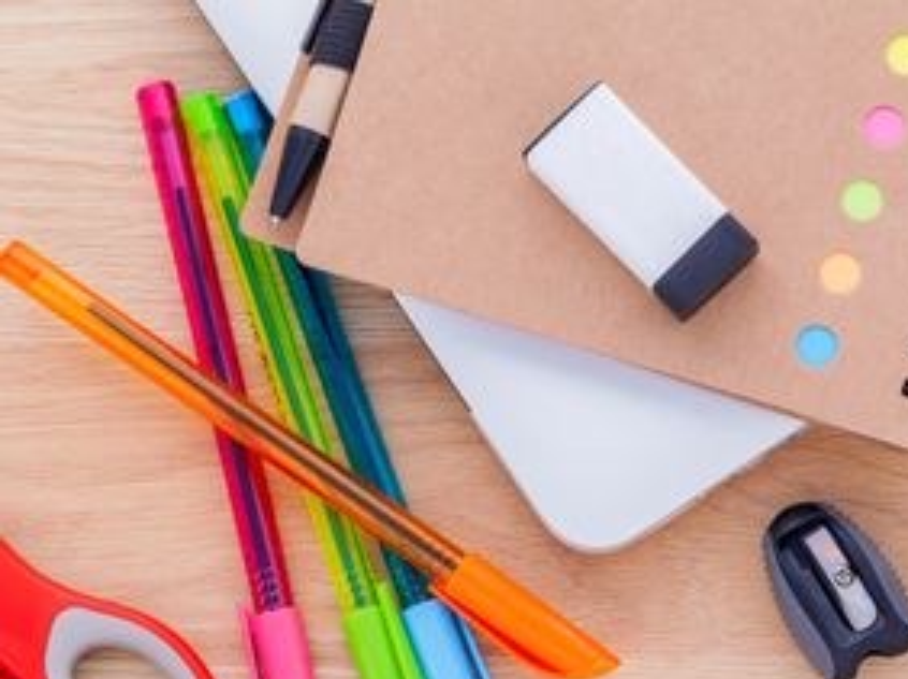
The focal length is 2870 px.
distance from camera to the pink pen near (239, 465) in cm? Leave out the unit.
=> 60.0
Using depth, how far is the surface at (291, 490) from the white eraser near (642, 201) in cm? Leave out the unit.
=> 10.4
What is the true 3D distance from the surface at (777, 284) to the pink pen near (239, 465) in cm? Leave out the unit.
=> 12.0
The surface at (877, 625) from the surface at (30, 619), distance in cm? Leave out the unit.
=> 17.5
